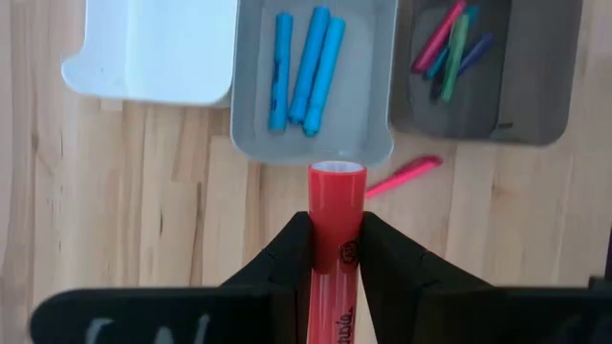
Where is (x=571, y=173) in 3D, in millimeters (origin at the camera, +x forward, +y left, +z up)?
(352, -302, 2)

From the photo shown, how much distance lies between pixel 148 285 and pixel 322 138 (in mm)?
252

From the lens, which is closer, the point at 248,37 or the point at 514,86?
the point at 248,37

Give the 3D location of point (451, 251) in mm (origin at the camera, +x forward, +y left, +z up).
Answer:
(353, -164, -88)

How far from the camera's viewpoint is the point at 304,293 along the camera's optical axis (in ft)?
0.240

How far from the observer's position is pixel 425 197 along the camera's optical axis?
0.347m

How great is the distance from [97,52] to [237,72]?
142 millimetres

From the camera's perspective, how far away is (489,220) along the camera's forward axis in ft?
1.154

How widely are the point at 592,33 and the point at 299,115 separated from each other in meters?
0.338

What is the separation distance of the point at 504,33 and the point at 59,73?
47.8 cm

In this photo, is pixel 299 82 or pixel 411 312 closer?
pixel 411 312

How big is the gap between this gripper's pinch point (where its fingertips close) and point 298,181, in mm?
231

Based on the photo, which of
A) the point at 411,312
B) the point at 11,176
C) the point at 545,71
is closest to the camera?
the point at 411,312

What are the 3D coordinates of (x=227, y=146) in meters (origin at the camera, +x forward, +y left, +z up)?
(0.334, 0.088, 0.031)

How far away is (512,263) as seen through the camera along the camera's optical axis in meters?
0.357

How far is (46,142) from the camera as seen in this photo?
1.064 ft

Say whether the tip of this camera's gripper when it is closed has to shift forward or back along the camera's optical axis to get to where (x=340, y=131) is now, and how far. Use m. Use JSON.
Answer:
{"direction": "forward", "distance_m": 0.225}

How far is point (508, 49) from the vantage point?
1.103 feet

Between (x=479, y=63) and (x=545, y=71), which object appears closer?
(x=545, y=71)

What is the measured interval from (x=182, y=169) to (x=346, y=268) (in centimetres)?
28.4

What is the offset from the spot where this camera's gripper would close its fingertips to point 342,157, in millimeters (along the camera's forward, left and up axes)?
(227, -27, 38)

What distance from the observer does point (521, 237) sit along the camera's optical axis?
355mm

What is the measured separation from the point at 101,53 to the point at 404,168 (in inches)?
12.86

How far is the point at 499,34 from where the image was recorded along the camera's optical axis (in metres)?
0.335

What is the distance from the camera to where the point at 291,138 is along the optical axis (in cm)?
33.2

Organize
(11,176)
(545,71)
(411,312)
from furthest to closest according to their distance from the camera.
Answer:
1. (11,176)
2. (545,71)
3. (411,312)

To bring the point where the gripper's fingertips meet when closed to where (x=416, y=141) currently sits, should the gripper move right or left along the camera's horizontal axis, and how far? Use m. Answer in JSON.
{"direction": "right", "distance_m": 0.109}
